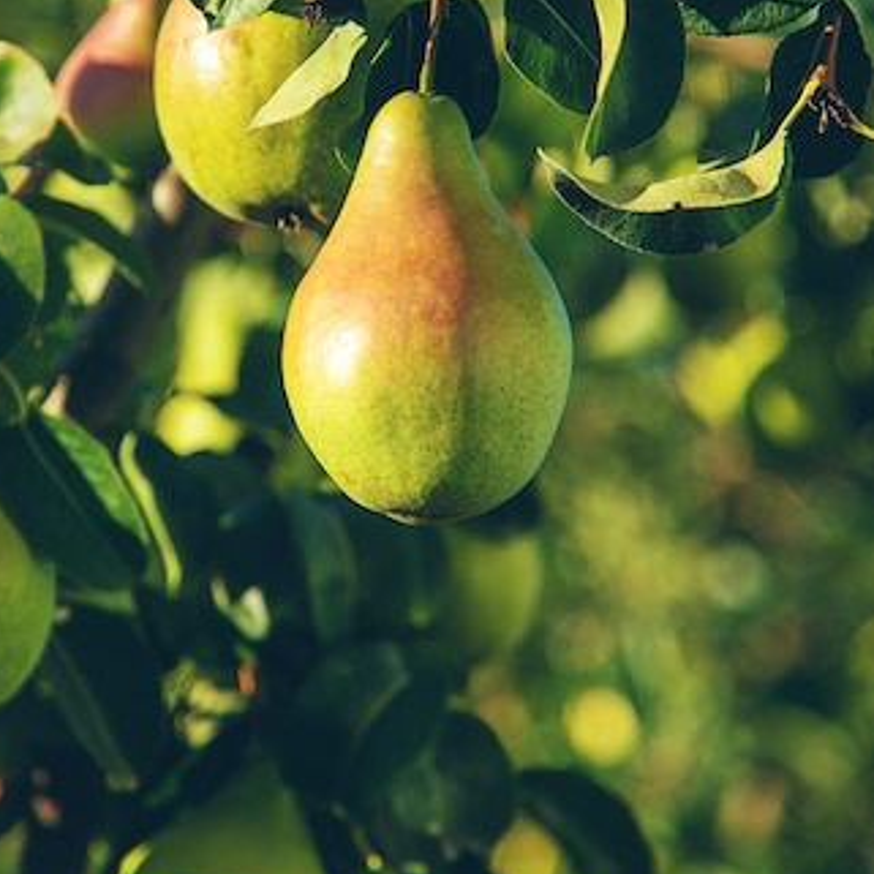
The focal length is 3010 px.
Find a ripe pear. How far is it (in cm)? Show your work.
Location: (426, 328)
Endpoints: (415, 93), (437, 518)
Apparent size = √((437 - 415)² + (518 - 93)²) = 426 px
Actual size ≈ 9.4 cm
Distance from the camera = focal length · actual size / apparent size = 3010 · 9.4 / 426 = 66.4 cm
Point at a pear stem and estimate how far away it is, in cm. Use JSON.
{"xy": [437, 6], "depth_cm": 68.8}
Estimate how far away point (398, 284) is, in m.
0.67
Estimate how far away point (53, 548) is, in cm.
78.8
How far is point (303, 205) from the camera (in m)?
0.74
